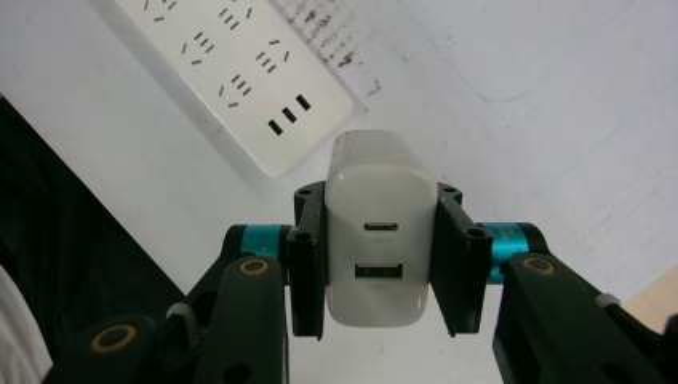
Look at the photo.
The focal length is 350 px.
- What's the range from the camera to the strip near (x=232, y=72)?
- 25.8 cm
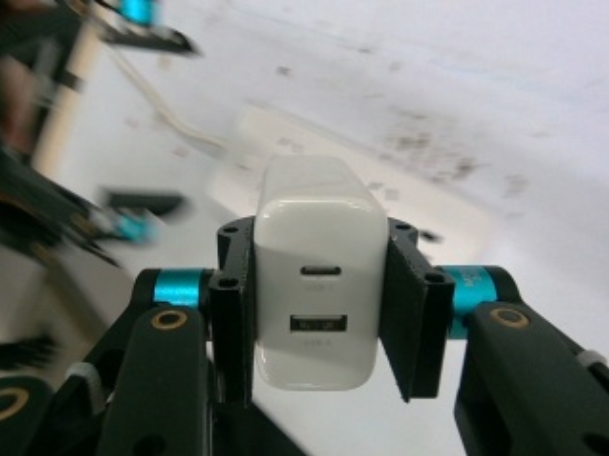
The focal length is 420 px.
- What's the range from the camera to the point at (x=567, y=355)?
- 6.4 cm
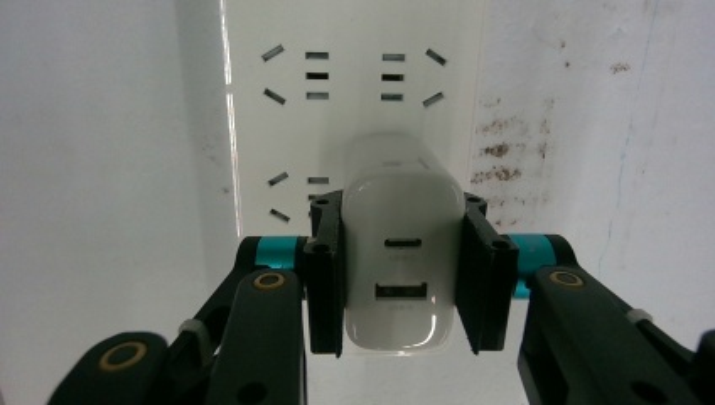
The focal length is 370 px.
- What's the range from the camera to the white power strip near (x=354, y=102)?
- 12.4 cm
